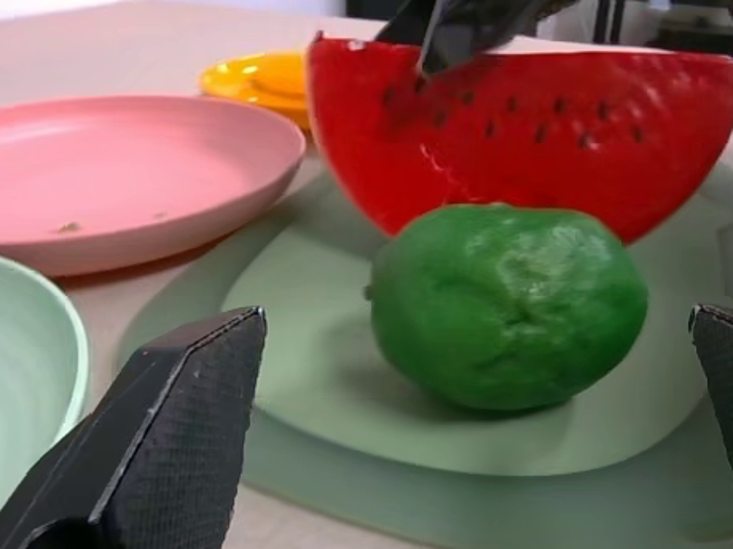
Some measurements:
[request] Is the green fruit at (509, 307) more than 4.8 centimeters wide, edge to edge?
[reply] Yes
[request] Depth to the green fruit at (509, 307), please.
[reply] 14.2 centimeters
